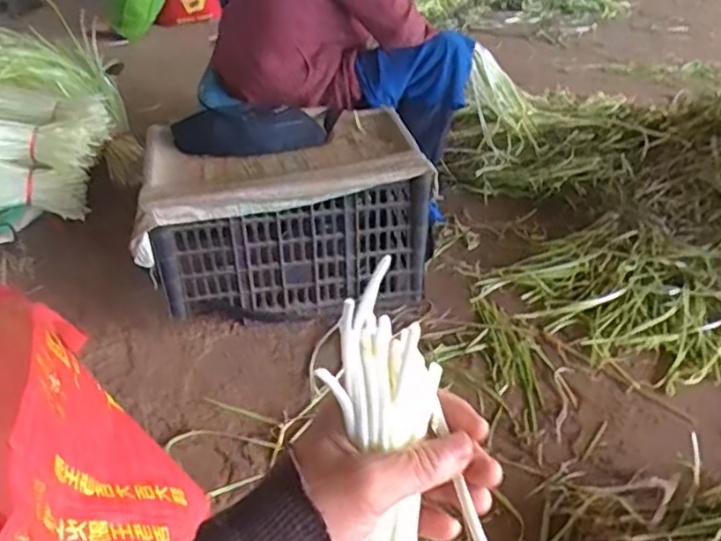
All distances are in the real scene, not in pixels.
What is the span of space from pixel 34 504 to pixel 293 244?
2.170ft

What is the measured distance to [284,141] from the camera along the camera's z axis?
1.286 metres

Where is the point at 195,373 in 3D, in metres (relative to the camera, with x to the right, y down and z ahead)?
(-0.284, 0.176, 1.138)

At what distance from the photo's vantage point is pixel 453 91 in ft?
5.045

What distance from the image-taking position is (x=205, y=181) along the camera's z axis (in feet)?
3.932

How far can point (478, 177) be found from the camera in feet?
5.702

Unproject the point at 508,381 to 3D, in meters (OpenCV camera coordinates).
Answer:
(0.257, 0.194, 1.155)

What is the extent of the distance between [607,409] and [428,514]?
0.875 metres

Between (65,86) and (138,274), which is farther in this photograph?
(65,86)

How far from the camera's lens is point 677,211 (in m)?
1.600

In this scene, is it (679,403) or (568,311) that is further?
(568,311)

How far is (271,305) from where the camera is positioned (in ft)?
4.188

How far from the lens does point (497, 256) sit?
148.9 cm

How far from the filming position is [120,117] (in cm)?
159.2

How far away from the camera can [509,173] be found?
1753 mm

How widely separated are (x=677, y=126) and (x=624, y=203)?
402 mm

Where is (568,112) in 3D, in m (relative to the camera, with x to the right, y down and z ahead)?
(0.579, -0.441, 1.847)

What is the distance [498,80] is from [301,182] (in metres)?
0.865

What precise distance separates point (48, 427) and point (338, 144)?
81.0cm

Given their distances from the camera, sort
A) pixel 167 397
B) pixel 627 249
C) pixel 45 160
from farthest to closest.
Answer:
pixel 627 249 > pixel 45 160 > pixel 167 397

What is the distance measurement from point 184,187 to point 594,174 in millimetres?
1035

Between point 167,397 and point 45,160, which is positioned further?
point 45,160

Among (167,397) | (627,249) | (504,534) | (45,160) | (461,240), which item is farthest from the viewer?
(461,240)
